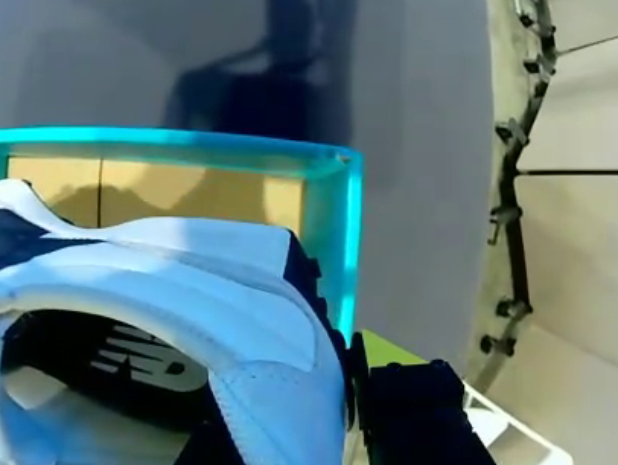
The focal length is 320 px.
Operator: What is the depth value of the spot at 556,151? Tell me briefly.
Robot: Measured from the camera, the spot at 556,151 is 93.4 centimeters away.
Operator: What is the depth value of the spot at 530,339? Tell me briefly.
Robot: Measured from the camera, the spot at 530,339 is 121.2 centimeters away.
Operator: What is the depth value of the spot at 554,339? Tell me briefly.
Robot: Measured from the camera, the spot at 554,339 is 107.7 centimeters away.
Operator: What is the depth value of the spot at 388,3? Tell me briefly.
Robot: Measured from the camera, the spot at 388,3 is 30.5 centimeters away.
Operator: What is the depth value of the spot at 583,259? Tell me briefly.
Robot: Measured from the camera, the spot at 583,259 is 84.3 centimeters away.
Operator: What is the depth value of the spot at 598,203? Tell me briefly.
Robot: Measured from the camera, the spot at 598,203 is 72.9 centimeters away.
